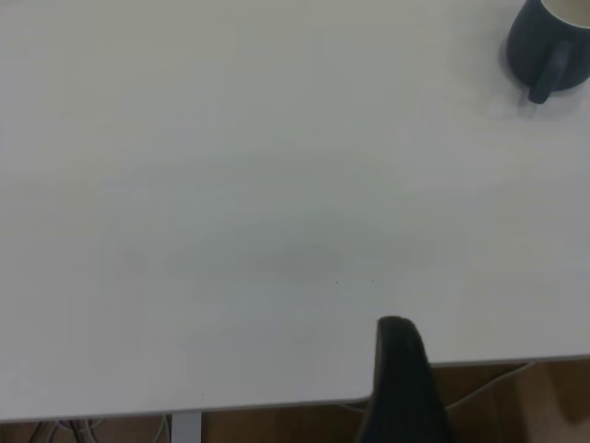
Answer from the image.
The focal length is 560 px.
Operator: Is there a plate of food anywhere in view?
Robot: No, there is no plate of food in view.
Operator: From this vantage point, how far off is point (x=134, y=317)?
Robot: around 0.478 m
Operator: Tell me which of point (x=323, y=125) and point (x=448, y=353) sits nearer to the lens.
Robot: point (x=448, y=353)
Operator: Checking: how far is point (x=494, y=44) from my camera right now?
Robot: around 0.598 m
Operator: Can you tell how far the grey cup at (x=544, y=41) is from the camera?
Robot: around 0.501 m
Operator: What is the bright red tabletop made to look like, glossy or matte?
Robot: The tabletop is white, not red.
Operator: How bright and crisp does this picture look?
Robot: It looks rather dim and a little soft, with muted colours.
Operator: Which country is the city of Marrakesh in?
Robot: Marrakesh is in Morocco.
